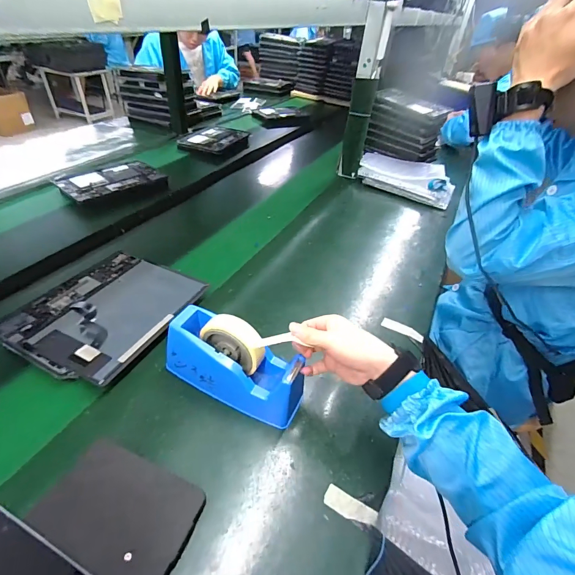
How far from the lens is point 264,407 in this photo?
482 mm

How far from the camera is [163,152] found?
46.86 inches

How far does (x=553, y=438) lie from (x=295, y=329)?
4.418ft

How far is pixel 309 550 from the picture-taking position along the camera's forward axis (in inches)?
14.71

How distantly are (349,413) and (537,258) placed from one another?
348 mm

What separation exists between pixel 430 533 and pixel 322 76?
2169 mm

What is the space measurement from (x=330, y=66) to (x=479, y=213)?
5.945 ft

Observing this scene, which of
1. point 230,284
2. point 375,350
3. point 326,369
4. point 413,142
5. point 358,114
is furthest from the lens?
point 413,142

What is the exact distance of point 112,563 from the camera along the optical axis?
0.32 m

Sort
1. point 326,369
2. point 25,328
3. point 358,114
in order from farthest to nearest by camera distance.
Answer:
point 358,114, point 25,328, point 326,369

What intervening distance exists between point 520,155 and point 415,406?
1.257ft

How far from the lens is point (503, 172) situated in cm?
48.4

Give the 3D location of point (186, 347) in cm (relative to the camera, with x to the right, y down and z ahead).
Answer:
(-13.8, 8.3, 47.0)

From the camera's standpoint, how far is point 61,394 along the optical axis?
46.8 cm

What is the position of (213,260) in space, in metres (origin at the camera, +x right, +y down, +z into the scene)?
(-0.156, -0.057, 0.718)

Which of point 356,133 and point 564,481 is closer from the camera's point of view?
point 356,133

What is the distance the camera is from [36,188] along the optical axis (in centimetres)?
87.8

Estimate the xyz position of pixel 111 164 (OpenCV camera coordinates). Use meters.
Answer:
(-0.515, -0.359, 1.004)

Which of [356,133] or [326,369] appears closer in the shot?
[326,369]

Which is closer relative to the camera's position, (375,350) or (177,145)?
(375,350)

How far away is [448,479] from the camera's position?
0.35 metres

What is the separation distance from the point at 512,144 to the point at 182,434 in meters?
0.61

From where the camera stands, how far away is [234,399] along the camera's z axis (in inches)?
18.80
